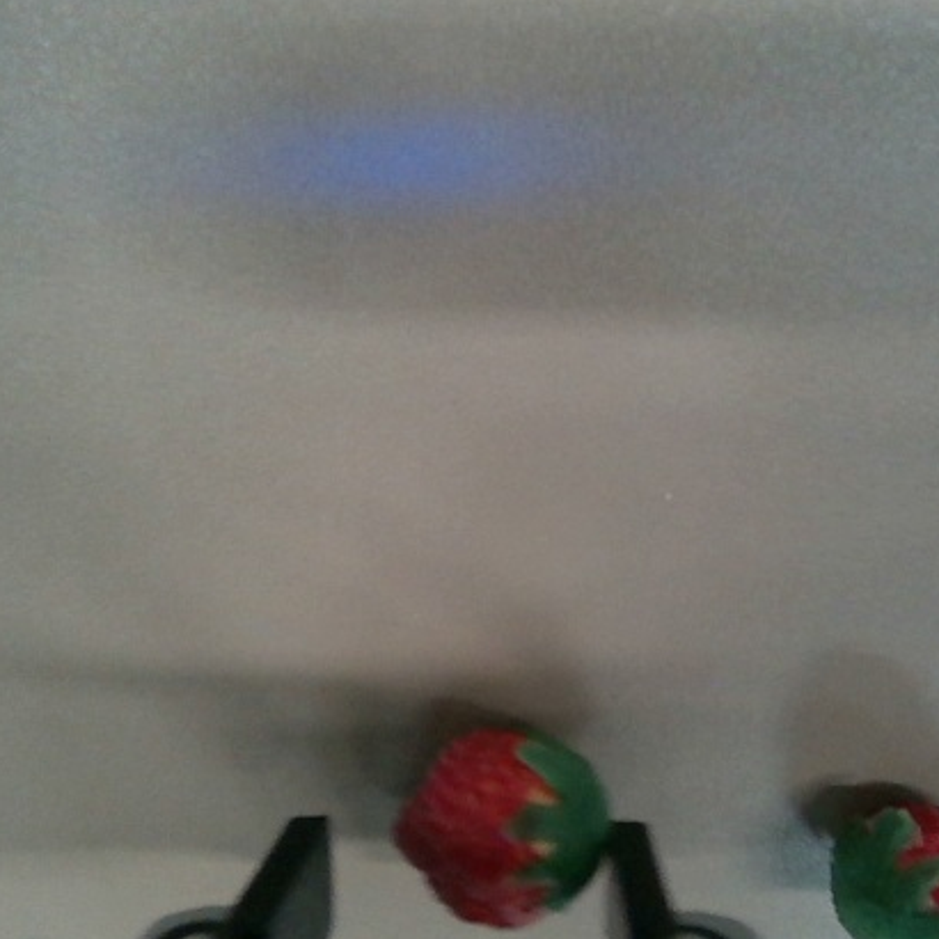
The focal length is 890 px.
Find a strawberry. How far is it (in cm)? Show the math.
Position in the image: (504, 827)
Endpoints: (451, 911), (562, 745)
Size in the image = sqrt((562 - 451)^2 + (911 - 745)^2) = 200 px
Real size ≈ 3.1 cm
Distance from the camera = focal length * real size / size in the image = 890 * 3.1 / 200 = 13.8 cm
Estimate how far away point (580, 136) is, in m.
0.11
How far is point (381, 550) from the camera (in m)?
0.13
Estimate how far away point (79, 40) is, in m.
0.10
